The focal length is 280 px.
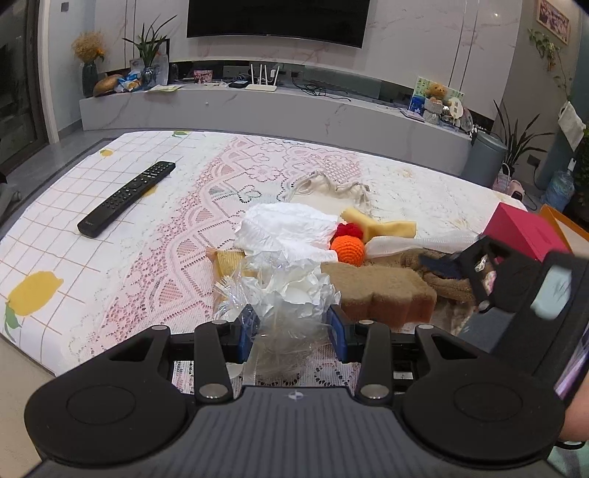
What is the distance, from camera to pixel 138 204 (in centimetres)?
35.8

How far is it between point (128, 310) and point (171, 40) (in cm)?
203.7

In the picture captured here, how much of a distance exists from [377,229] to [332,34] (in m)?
1.603

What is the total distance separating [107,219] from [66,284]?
0.112 m

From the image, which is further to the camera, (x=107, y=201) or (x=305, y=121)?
(x=305, y=121)

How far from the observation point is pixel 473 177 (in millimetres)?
1428

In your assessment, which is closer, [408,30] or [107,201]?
[107,201]

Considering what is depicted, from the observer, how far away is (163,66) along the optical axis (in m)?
1.479

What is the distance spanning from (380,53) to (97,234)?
5.905ft

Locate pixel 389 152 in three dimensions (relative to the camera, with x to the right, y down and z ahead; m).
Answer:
(0.592, -0.614, 1.603)

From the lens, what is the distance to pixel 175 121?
161.1cm

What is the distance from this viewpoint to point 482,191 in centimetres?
53.9

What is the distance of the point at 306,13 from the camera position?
1186 mm

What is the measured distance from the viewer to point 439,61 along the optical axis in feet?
4.280

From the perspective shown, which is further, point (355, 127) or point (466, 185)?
point (355, 127)

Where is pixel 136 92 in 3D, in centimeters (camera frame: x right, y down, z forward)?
(-110.6, -109.6, 145.9)

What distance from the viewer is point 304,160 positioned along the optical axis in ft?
1.683

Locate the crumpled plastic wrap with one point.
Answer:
(283, 290)
